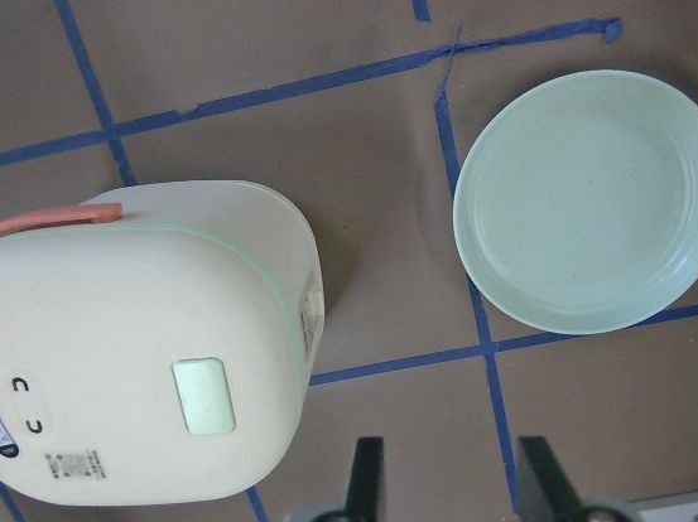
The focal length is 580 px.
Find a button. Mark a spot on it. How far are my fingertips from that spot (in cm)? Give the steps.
Where the fingertips would meet: pixel (451, 476), depth ≈ 16.0 cm
Button: pixel (200, 380), depth ≈ 29.2 cm
Ahead = object depth - fingertip depth = 29.2 - 16.0 = 13.2 cm
Right of the fingertips ≈ -11.7 cm
Down from the fingertips ≈ 0.2 cm
Total distance = √(ahead² + right² + down²) = √(13.2² + (-11.7)² + 0.2²) = 17.6 cm
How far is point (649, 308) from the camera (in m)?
0.454
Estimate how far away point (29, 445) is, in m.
0.308
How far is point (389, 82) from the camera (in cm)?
41.8
